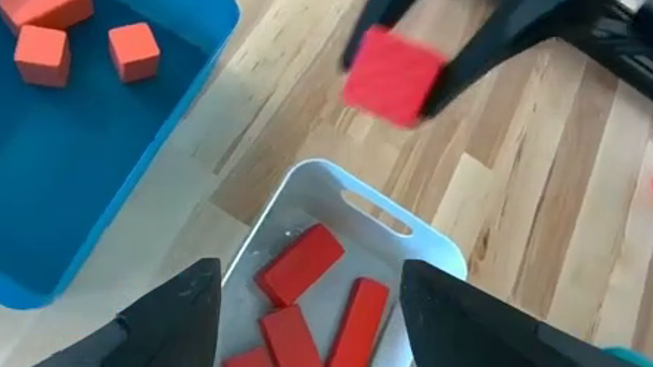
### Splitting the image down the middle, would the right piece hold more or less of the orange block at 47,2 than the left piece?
less

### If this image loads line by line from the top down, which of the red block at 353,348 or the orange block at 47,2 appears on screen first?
the orange block

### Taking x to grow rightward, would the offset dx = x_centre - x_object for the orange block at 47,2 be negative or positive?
positive

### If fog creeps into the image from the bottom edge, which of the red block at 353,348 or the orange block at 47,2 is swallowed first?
the red block

